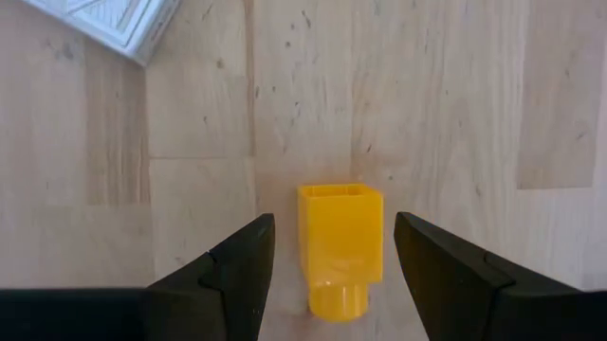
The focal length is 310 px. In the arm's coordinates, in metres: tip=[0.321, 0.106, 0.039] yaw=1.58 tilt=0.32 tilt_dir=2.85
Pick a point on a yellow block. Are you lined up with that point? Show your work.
Yellow block: at (339, 247)
Going straight down, the gripper lands at: (329, 219)
Gap right in the image ≈ 0.004 m
Gap up in the image ≈ -0.011 m
Image right, in the arm's axes = (cos(yaw), sin(yaw)) = (cos(1.58), sin(1.58)) = (-0.009, 1.000)
Image up, in the arm's axes = (-sin(yaw), cos(yaw)) = (-1.000, -0.009)
Move = gap right · image right + gap up · image up = 0.004 · (-0.009, 1.000) + (-0.011) · (-1.000, -0.009) = (0.011, 0.004) m
Target = tip + move = (0.321, 0.106) + (0.011, 0.004) = (0.332, 0.110) m
Distance to move = √(0.011² + 0.004²) = 0.012 m
Lined up (within 0.02 m)? 0.012 < 0.02, so yes
